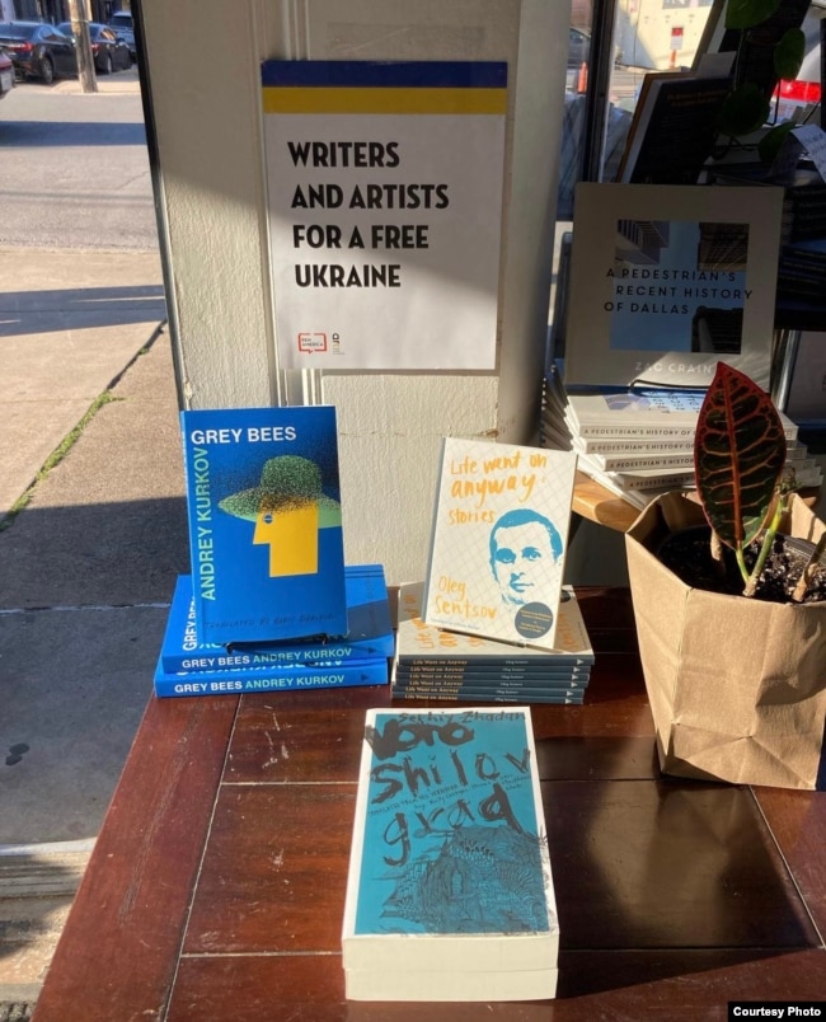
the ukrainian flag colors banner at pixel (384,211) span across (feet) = 1
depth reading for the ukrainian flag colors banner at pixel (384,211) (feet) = 5
